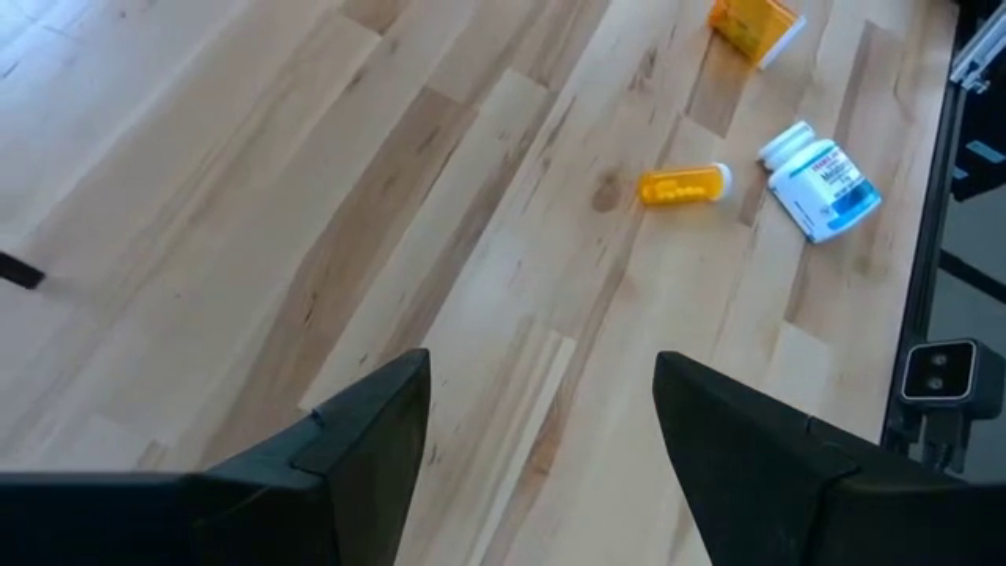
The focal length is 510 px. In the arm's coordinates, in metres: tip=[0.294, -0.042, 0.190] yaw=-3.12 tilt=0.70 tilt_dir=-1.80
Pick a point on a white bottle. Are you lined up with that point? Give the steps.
White bottle: at (822, 189)
Where the gripper would land, going straight down: (453, 427)
Gap right in the picture ≈ 0.255 m
Gap up in the picture ≈ 0.166 m
Picture right, in the arm's axes = (cos(yaw), sin(yaw)) = (cos(-3.12), sin(-3.12)) = (-1.000, -0.022)
Picture up, in the arm's axes = (-sin(yaw), cos(yaw)) = (0.022, -1.000)
Move = gap right * picture right + gap up * picture up = 0.255 * (-1.000, -0.022) + 0.166 * (0.022, -1.000) = (-0.251, -0.172) m
Target = tip + move = (0.294, -0.042) + (-0.251, -0.172) = (0.043, -0.214) m
Distance to move = sqrt((-0.251)^2 + (-0.172)^2) = 0.304 m
Lined up (within 0.02 m)? 0.304 >= 0.02, so no
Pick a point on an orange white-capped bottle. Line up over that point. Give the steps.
Orange white-capped bottle: at (689, 183)
Where the gripper would land, going straight down: (453, 427)
Gap right in the picture ≈ 0.162 m
Gap up in the picture ≈ 0.171 m
Picture right, in the arm's axes = (cos(yaw), sin(yaw)) = (cos(-3.12), sin(-3.12)) = (-1.000, -0.022)
Picture up, in the arm's axes = (-sin(yaw), cos(yaw)) = (0.022, -1.000)
Move = gap right * picture right + gap up * picture up = 0.162 * (-1.000, -0.022) + 0.171 * (0.022, -1.000) = (-0.158, -0.175) m
Target = tip + move = (0.294, -0.042) + (-0.158, -0.175) = (0.136, -0.217) m
Distance to move = sqrt((-0.158)^2 + (-0.175)^2) = 0.236 m
Lined up before moving (within 0.02 m)? 0.236 >= 0.02, so no
